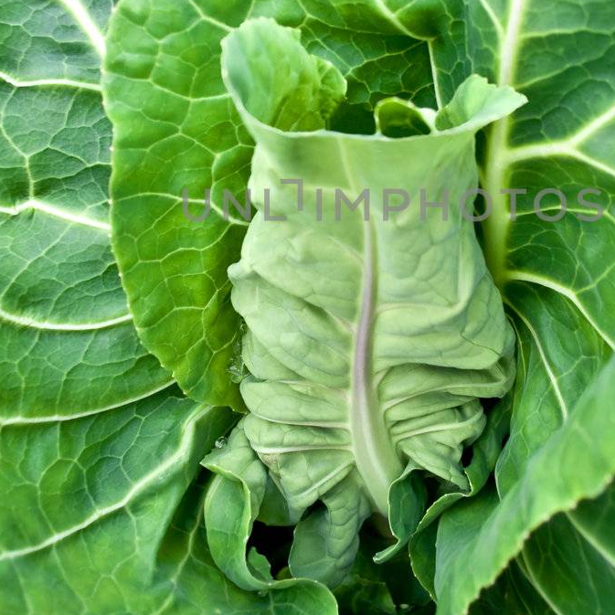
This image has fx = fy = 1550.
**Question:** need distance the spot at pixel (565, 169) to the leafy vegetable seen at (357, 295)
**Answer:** 3.0 inches

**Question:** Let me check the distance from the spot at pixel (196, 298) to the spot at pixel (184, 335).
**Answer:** 0.5 inches

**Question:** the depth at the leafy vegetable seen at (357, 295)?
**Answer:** 19.0 inches

